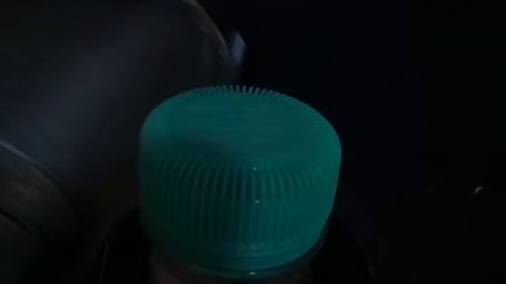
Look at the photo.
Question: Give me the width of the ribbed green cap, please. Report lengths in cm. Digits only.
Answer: 2.9

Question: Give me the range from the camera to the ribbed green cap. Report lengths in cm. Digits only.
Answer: 7.1

